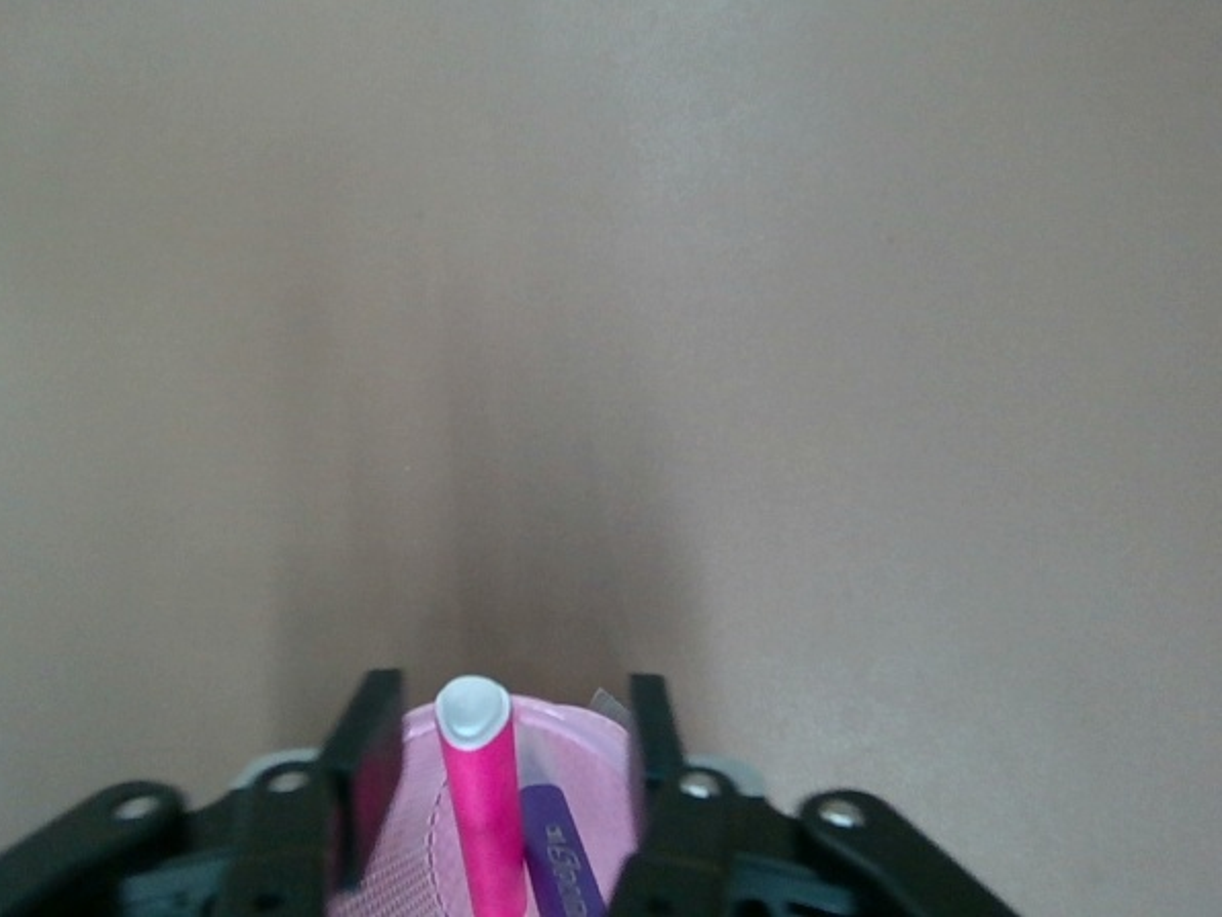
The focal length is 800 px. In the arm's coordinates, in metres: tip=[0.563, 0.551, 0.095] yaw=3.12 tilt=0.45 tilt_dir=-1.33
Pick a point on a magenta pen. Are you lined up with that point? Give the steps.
Magenta pen: at (472, 706)
Going straight down, the gripper lands at: (520, 716)
Gap right in the image ~ -0.010 m
Gap up in the image ~ 0.002 m
Image right, in the arm's axes = (cos(yaw), sin(yaw)) = (cos(3.12), sin(3.12)) = (-1.000, 0.022)
Image up, in the arm's axes = (-sin(yaw), cos(yaw)) = (-0.022, -1.000)
Move = gap right * image right + gap up * image up = -0.010 * (-1.000, 0.022) + 0.002 * (-0.022, -1.000) = (0.010, -0.002) m
Target = tip + move = (0.563, 0.551) + (0.010, -0.002) = (0.573, 0.549) m
Distance to move = sqrt(0.010**2 + (-0.002)**2) = 0.010 m
Lined up (within 0.02 m)? 0.010 < 0.02, so yes
